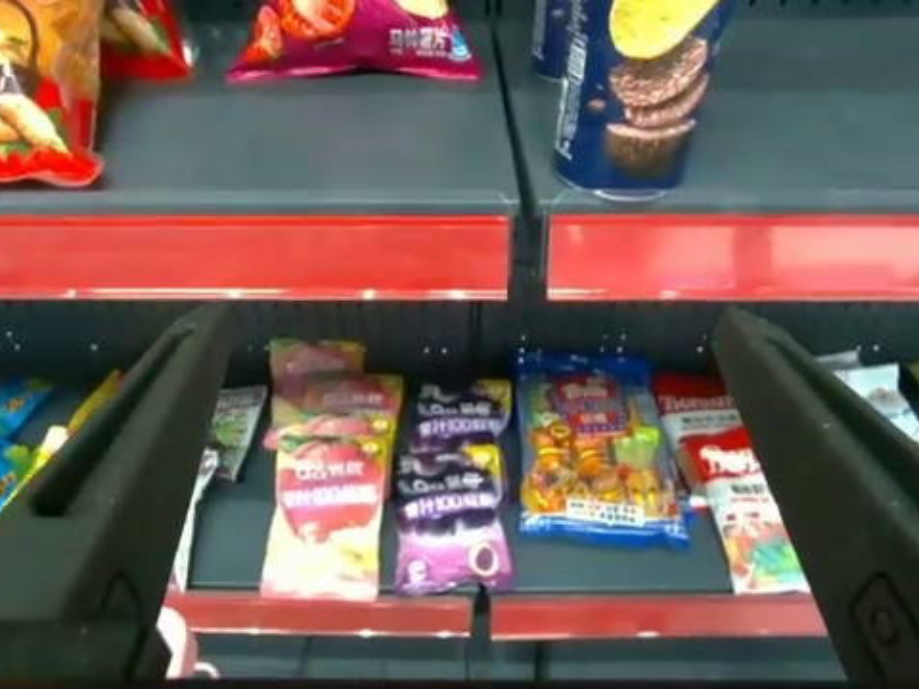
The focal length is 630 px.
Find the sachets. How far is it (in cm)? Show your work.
Pixel: (452, 479)
Edge pixels: (395, 486), (502, 486)
Span in pixels = 502 - 395 = 107 px
True span ~ 10.8 cm
Depth = focal length * true span / span in pixels = 630 * 10.8 / 107 = 63.6 cm
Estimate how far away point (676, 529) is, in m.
0.594
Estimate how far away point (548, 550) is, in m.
0.596
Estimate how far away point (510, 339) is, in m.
0.748
